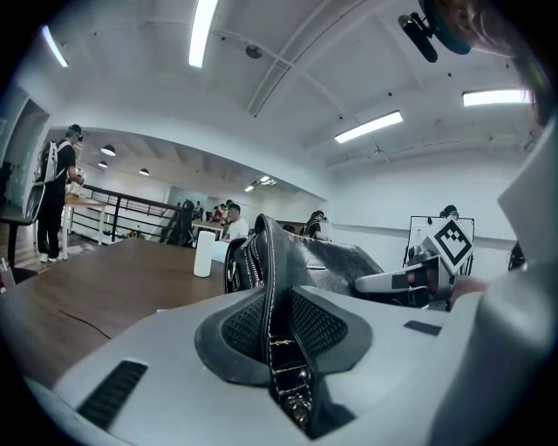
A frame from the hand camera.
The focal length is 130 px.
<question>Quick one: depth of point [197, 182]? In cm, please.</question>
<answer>Roughly 476.1 cm.</answer>
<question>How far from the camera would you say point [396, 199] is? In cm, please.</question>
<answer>That's 234.0 cm.</answer>
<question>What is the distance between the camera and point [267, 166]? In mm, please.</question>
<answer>About 2806 mm from the camera.</answer>
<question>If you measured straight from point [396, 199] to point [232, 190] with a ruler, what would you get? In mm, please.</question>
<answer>About 5713 mm, straight-line.</answer>
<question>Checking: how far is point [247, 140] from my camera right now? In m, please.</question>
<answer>Point [247, 140] sits about 2.532 m away.</answer>
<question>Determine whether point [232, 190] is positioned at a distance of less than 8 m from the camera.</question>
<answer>yes</answer>
